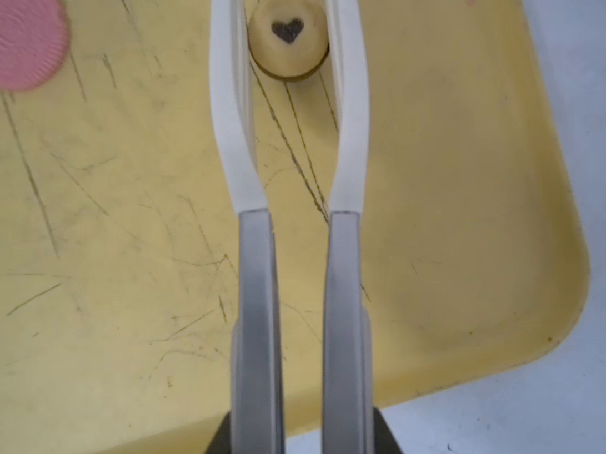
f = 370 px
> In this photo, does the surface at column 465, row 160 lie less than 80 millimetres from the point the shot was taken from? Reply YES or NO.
NO
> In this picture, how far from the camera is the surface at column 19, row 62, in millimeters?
147 millimetres
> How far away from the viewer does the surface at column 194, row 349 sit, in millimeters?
153 millimetres
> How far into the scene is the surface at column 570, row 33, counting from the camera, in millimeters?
154 millimetres
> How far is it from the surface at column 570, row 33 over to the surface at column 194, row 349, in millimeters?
198 millimetres
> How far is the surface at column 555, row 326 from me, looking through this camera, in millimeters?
151 millimetres
